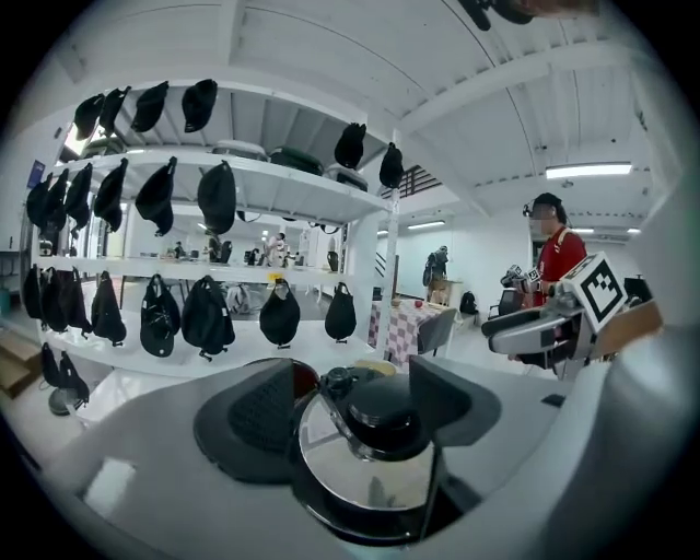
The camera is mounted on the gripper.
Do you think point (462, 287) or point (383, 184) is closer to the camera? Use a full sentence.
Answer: Of point (462, 287) and point (383, 184), nearest the camera position is point (383, 184).
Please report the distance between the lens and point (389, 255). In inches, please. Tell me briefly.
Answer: The z-distance from the camera to point (389, 255) is 35.3 inches.
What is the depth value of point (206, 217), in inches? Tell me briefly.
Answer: By my estimate, point (206, 217) is 16.7 inches from the camera.
